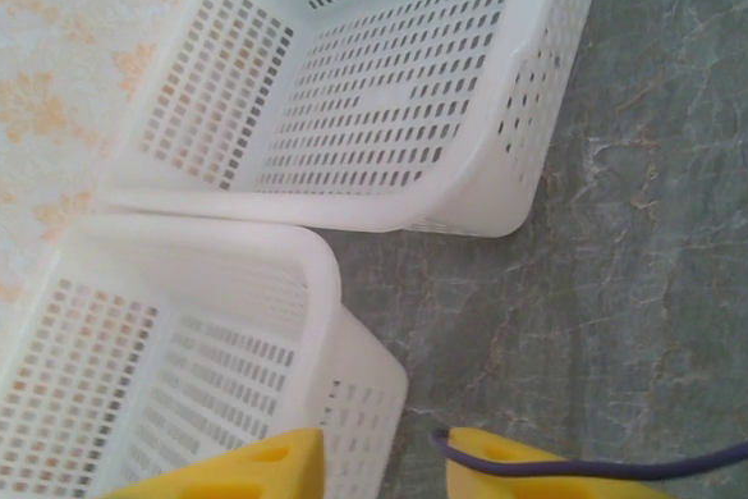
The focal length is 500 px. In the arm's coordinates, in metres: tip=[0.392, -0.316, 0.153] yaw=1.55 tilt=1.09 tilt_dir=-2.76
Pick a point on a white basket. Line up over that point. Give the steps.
White basket: pixel (182, 340)
Spot straight below the gripper: (609, 493)
Gap right in the image ≈ -0.310 m
Gap up in the image ≈ 0.129 m
Image right, in the arm's axes = (cos(yaw), sin(yaw)) = (cos(1.55), sin(1.55)) = (0.021, 1.000)
Image up, in the arm's axes = (-sin(yaw), cos(yaw)) = (-1.000, 0.021)
Move = gap right × image right + gap up × image up = -0.310 × (0.021, 1.000) + 0.129 × (-1.000, 0.021) = (-0.136, -0.307) m
New position = tip + move = (0.392, -0.316) + (-0.136, -0.307) = (0.256, -0.623) m
Distance to move = √((-0.136)² + (-0.307)²) = 0.336 m
Lined up already (within 0.02 m)? 0.336 ≥ 0.02, so no
